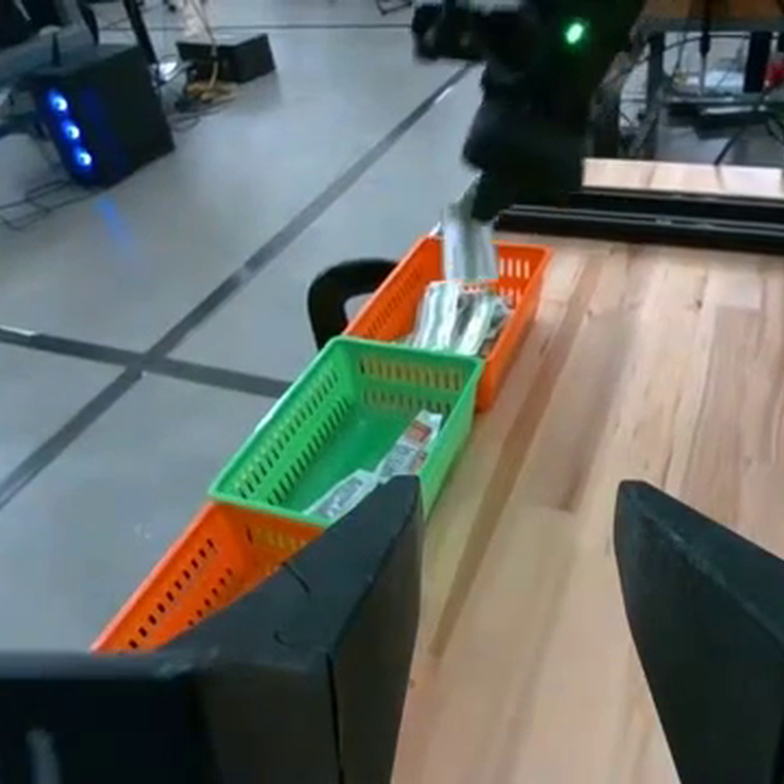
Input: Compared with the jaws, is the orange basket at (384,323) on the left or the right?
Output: Left.
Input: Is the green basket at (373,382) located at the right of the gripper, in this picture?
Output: No.
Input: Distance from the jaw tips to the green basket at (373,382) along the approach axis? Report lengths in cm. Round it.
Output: 37 centimeters.
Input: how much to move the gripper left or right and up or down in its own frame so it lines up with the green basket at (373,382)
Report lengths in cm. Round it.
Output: Left 8 centimeters / down 10 centimeters.
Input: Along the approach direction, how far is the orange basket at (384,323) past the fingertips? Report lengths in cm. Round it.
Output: 42 centimeters.
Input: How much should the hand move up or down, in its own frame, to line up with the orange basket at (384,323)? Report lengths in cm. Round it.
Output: Down 7 centimeters.
